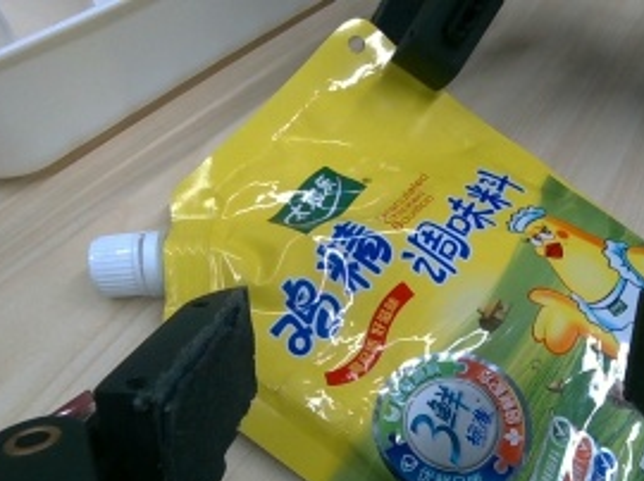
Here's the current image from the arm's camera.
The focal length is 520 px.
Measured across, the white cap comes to 2.1 cm.
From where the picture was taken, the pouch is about 16.2 cm away.
